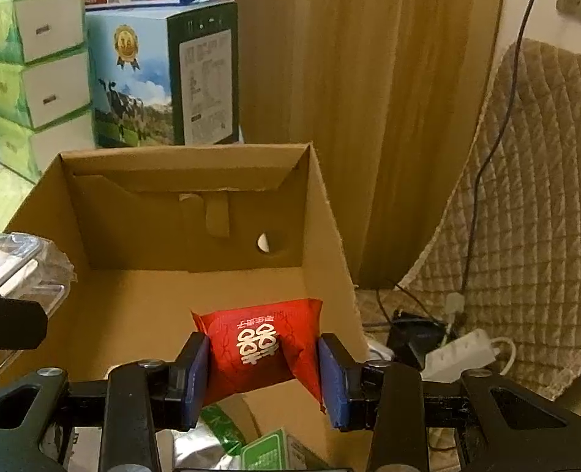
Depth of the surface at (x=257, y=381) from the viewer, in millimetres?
approx. 135 mm
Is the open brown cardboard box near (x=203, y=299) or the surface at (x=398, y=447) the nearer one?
the surface at (x=398, y=447)
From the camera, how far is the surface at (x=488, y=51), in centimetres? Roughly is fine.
approx. 73 cm
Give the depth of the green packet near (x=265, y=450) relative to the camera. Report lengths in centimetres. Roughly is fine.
approx. 23 cm
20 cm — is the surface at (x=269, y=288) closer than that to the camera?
no
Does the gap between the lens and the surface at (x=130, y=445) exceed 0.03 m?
yes
